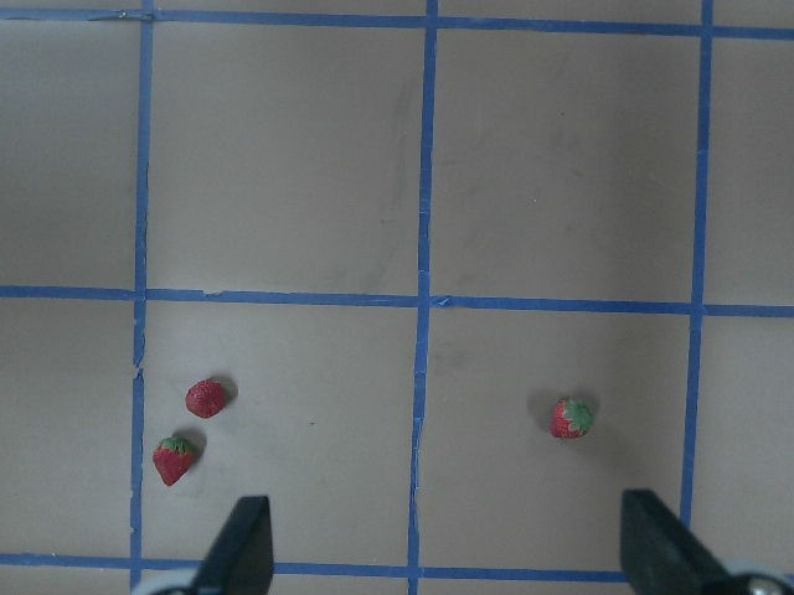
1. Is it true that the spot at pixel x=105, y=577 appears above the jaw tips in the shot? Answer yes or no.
No
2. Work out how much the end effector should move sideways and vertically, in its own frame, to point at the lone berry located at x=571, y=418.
12.7 centimetres to the right, then 7.3 centimetres down
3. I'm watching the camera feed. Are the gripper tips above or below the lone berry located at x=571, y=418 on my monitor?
Below
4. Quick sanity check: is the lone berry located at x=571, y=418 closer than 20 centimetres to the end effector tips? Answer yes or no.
No
